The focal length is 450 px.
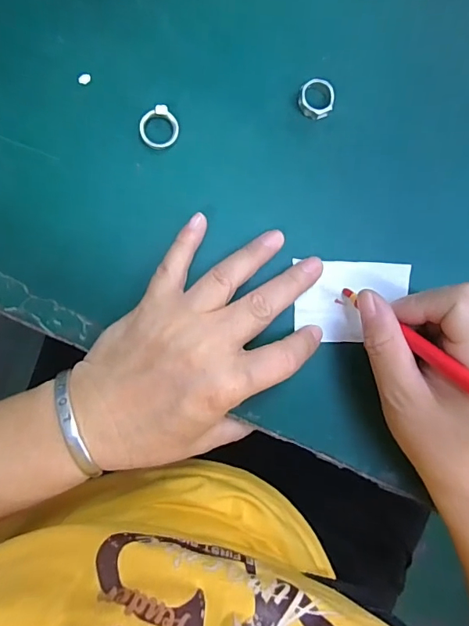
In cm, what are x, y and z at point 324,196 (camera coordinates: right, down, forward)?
(5.7, -7.4, 27.5)

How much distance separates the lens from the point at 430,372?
0.743 feet

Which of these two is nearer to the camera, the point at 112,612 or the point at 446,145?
the point at 112,612

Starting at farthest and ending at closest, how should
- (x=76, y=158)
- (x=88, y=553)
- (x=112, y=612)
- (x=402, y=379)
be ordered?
(x=76, y=158), (x=402, y=379), (x=88, y=553), (x=112, y=612)

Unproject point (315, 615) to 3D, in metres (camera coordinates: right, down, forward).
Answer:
(0.038, 0.139, 0.220)

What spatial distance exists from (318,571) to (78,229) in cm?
30.2

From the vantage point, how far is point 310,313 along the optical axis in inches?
10.70

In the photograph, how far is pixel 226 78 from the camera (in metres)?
0.259

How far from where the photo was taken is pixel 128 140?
0.258m

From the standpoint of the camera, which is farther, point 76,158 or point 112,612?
point 76,158

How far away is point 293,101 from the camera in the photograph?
26.5 cm

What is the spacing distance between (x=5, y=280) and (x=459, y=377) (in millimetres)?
246

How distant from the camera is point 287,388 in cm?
27.7

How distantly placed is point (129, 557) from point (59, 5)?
29.4 centimetres

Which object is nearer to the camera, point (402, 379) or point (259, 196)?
point (402, 379)

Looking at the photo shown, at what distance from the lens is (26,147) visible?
0.255 meters

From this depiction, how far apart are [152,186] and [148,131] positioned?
0.031m

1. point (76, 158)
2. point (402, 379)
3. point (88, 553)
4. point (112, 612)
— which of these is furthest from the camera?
point (76, 158)

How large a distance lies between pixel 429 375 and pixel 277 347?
78 millimetres

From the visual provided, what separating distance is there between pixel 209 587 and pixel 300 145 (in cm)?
24.0

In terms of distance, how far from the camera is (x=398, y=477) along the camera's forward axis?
11.12 inches

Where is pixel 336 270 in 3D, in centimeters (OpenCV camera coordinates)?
(6.3, -2.7, 27.2)

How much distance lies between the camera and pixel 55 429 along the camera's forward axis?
22.7 cm
